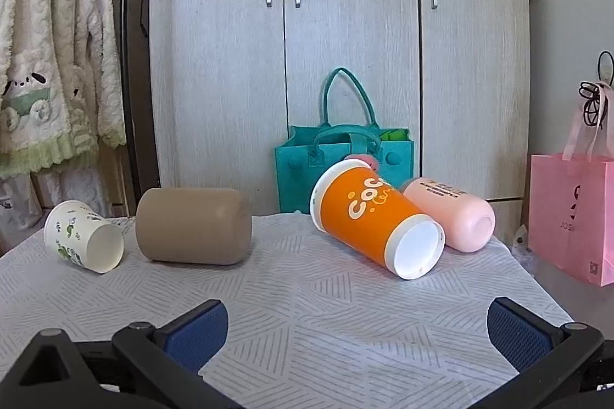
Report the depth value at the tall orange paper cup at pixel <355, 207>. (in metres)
0.385 m
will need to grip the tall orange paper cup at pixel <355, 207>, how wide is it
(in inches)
2.7 in
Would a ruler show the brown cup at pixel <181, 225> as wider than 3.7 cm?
yes
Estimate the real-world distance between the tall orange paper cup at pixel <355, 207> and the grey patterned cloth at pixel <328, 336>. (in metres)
0.142 m
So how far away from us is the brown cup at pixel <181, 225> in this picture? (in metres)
0.357 m
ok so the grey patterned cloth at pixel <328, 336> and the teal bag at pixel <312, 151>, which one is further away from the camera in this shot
the teal bag
